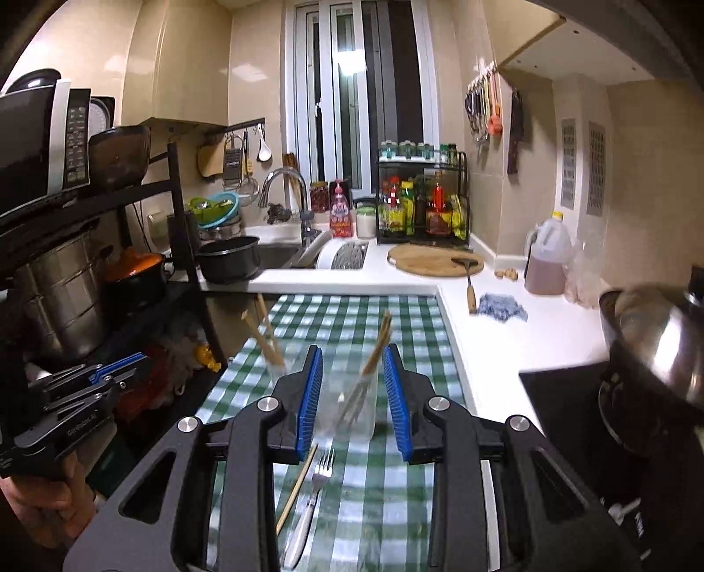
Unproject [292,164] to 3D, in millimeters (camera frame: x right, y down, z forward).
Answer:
(-299, -625, 1246)

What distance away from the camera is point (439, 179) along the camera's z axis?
1.052 m

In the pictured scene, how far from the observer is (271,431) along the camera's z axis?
68 mm

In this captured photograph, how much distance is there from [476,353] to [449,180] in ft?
2.798

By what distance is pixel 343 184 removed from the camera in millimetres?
1213

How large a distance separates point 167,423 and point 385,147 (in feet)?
4.412

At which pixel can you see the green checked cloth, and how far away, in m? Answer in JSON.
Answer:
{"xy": [352, 320], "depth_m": 0.699}

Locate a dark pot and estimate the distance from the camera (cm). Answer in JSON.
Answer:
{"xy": [229, 260], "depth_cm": 76.2}

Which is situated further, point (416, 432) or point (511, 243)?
point (511, 243)

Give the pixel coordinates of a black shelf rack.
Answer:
[192,253]

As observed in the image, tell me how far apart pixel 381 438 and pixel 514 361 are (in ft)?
0.933

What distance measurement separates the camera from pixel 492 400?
1.172ft

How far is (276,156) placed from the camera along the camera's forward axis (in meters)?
1.204

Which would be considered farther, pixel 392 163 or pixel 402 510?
pixel 392 163

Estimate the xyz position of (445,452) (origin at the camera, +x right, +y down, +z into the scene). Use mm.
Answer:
(25, 43, 59)

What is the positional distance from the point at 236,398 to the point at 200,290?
565 mm

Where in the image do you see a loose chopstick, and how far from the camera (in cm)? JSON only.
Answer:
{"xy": [297, 489], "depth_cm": 29.0}

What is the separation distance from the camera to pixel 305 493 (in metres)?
0.287

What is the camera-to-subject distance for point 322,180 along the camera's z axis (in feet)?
4.420

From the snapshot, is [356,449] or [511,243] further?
[511,243]

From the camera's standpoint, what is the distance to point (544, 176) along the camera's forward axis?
66.1 cm

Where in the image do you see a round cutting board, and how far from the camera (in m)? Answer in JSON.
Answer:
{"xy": [434, 260], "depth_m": 0.889}
